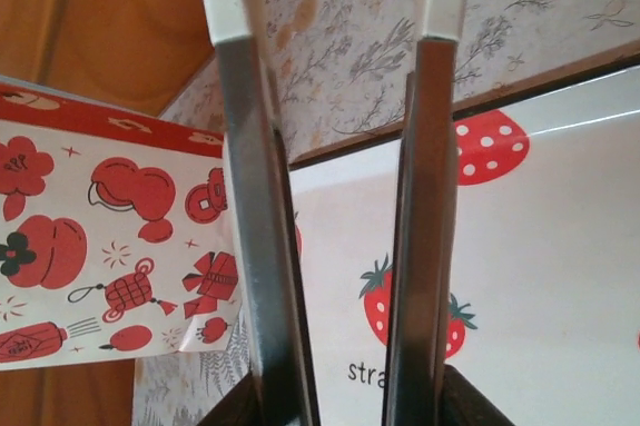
Prompt: Is the floral-print table cover near (341, 26) supposed to come closer to the camera or go farther from the camera to get to the white strawberry tray near (573, 270)?
Response: closer

Prompt: Image-space vertical direction needed to move the floral-print table cover near (341, 26) onto the white strawberry tray near (573, 270): up or down?
Response: down

Prompt: Relative to the white strawberry tray near (573, 270), tell me if the floral-print table cover near (341, 26) is right or left in the image.
Response: left

